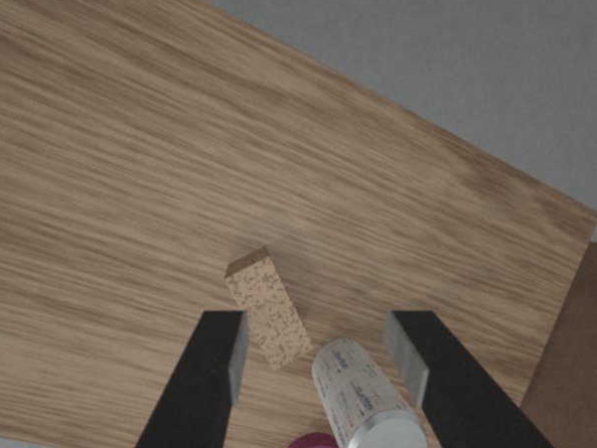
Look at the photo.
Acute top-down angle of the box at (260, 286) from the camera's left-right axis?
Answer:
65 deg
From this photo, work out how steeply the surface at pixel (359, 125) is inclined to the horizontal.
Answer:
0 deg
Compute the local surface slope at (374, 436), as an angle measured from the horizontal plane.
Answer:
0 deg
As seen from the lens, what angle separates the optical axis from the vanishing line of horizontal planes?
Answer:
76 deg
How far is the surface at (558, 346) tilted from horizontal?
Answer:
90 deg
